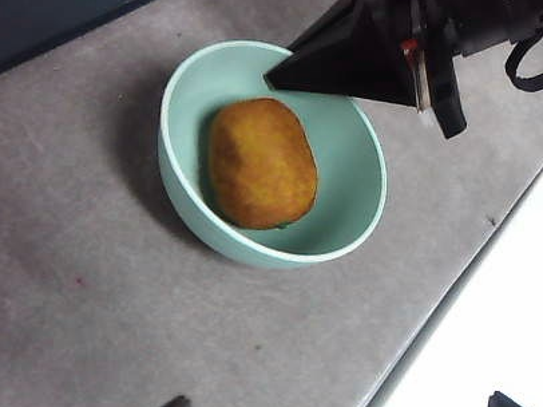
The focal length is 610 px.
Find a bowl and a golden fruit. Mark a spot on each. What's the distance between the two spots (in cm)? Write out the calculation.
Bowl: pixel (187, 198), depth ≈ 26.7 cm
Golden fruit: pixel (261, 164), depth ≈ 30.0 cm
Difference in the image plane ≈ 3.5 cm
Depth difference = 30.0 − 26.7 = 3.3 cm
Straight-line distance = √(difference in the image plane² + depth difference²) = √(3.5² + 3.3²) = 4.8 cm
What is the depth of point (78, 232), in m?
0.293
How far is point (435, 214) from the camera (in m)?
0.413
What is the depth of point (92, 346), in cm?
28.0
